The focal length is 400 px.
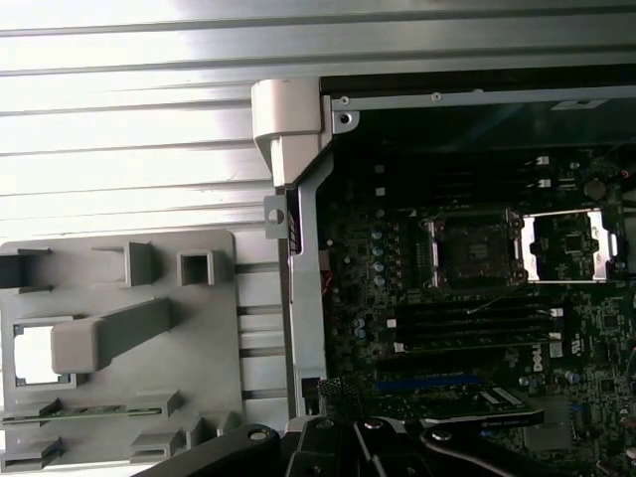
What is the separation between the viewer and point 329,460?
92 mm

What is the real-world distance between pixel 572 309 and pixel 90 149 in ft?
1.568

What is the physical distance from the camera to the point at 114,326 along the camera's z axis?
255mm

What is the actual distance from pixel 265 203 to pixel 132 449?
27.0 centimetres

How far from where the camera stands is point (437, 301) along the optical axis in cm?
35.6

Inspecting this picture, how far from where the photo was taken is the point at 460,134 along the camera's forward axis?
0.310m

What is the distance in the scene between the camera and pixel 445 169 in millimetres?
360

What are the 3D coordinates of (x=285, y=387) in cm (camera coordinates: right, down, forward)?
(-2.9, 13.7, 37.2)

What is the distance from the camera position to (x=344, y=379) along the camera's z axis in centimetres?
35.4

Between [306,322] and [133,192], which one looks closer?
[306,322]

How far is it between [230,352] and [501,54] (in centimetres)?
39.2

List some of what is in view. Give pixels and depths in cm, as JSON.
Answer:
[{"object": "tray", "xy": [214, 298], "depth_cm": 36.9}, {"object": "grey post", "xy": [108, 333], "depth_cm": 24.5}, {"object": "cpu", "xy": [34, 356], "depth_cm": 34.7}, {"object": "memory stick", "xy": [85, 409], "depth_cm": 35.4}]

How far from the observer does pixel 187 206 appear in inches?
14.77

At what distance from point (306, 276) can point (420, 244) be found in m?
0.174

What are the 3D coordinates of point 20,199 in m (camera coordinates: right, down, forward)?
(-0.283, -0.042, 0.373)

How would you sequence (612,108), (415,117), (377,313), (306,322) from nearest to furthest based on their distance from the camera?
1. (306,322)
2. (415,117)
3. (612,108)
4. (377,313)

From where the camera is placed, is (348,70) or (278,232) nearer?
(278,232)

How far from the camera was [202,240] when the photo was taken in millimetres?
371
